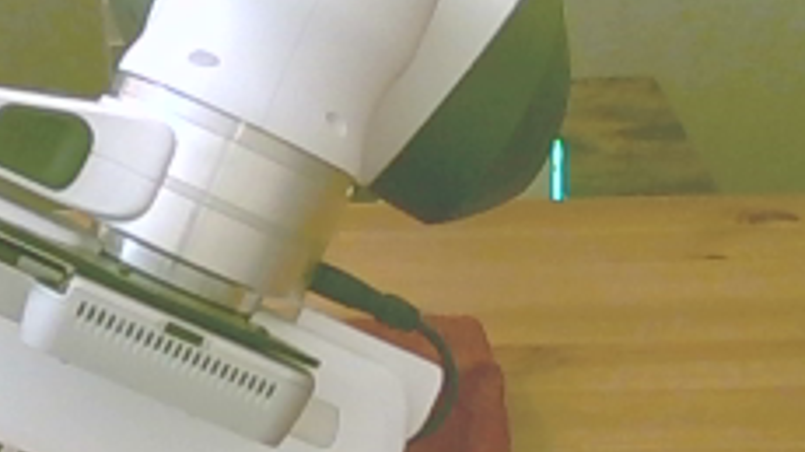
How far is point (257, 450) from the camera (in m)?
0.463
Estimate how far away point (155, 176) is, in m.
0.421
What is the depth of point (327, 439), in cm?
46.7
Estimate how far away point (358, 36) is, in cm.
42.8
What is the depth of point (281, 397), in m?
0.464
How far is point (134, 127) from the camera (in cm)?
42.1
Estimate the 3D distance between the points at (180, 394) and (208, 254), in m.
0.056
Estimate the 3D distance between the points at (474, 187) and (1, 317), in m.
0.192
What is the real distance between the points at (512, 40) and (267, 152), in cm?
14.5
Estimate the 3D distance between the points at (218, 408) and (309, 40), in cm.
12.5
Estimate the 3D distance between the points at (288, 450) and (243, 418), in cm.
1.9
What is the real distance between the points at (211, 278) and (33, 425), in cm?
7.6
